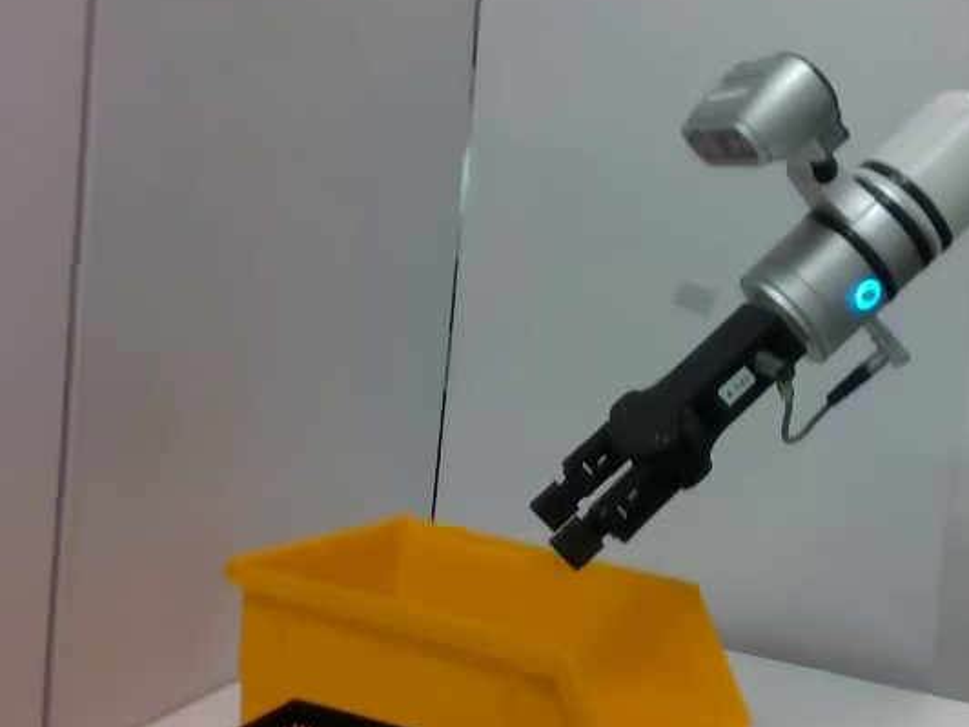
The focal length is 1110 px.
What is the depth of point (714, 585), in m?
0.861
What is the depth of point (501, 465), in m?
0.907
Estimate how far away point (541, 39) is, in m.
0.876
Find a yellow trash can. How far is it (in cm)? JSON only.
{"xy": [576, 680], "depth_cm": 43.4}
